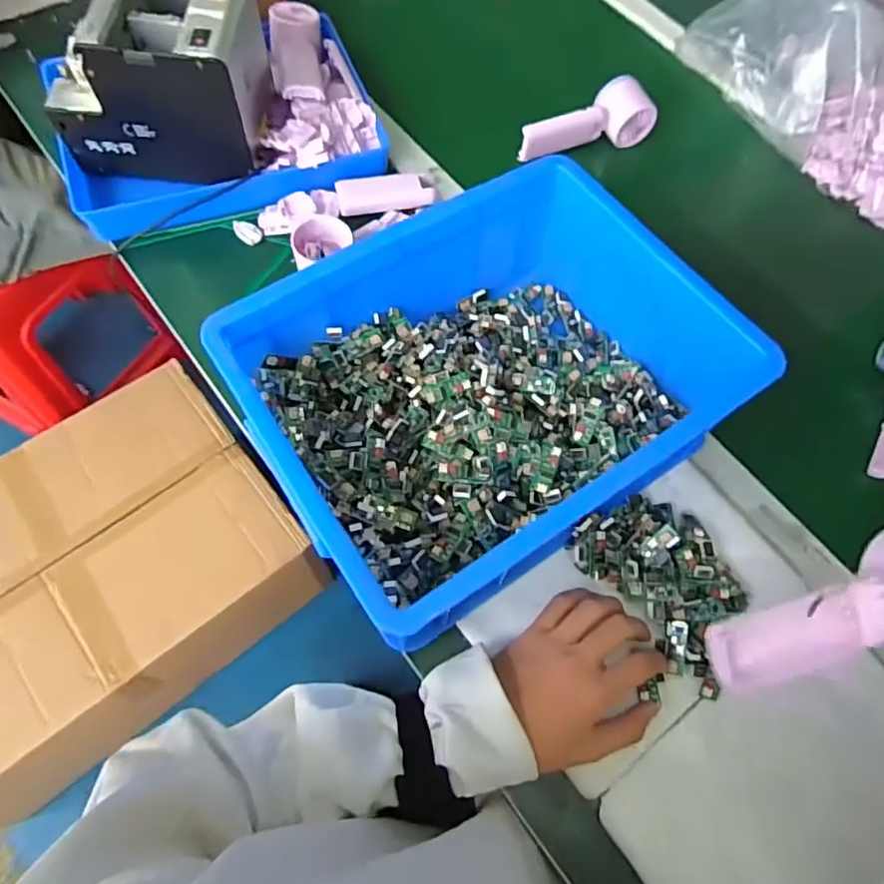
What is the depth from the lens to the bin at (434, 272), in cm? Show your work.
Edge pixels: (304, 528), (682, 260)
Real size across the line of sight ≈ 37.0 cm
Apparent size = √((682 − 304)² + (528 − 260)²) = 463 px
Focal length ≈ 580 px
Depth = focal length × real size ÷ apparent size = 580 × 37.0 ÷ 463 = 46.3 cm
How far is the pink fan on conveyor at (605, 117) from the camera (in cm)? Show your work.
Edge pixels: (519, 162), (647, 93)
Real size across the line of sight ≈ 16.7 cm
Apparent size = √((647 − 519)² + (162 − 93)²) = 145 px
Depth = focal length × real size ÷ apparent size = 580 × 16.7 ÷ 145 = 66.8 cm
